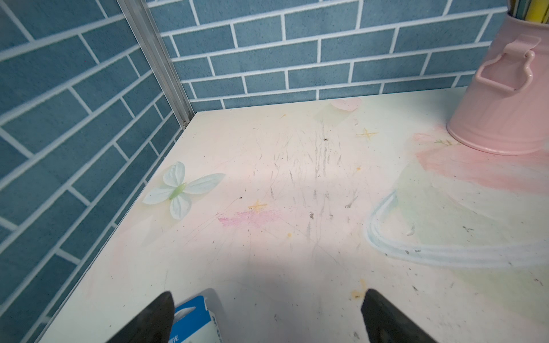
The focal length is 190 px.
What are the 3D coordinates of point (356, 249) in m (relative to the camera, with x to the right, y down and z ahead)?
(0.085, 0.060, 0.186)

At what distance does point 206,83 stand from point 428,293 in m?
0.488

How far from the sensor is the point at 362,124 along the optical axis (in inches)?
12.27

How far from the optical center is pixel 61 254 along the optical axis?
0.249m

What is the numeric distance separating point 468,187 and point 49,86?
1.648ft

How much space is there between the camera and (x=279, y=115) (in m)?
0.371

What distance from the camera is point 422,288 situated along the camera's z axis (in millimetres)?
157

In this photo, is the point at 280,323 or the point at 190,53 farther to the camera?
the point at 190,53

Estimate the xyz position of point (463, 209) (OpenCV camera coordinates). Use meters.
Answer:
(0.198, 0.025, 0.194)

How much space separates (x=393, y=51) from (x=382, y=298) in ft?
1.336

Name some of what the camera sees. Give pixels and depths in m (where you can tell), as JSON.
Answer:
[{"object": "small blue-and-white cardboard packet", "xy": [193, 321], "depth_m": 0.154}, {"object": "pink metal pen bucket", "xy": [505, 89]}]

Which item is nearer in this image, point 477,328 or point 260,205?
point 477,328

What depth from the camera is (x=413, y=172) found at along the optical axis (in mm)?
233

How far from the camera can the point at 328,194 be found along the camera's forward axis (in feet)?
0.768

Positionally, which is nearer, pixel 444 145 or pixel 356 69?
pixel 444 145

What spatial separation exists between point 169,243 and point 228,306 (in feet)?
0.343

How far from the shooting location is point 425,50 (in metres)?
0.332

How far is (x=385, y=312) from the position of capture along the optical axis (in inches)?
2.94
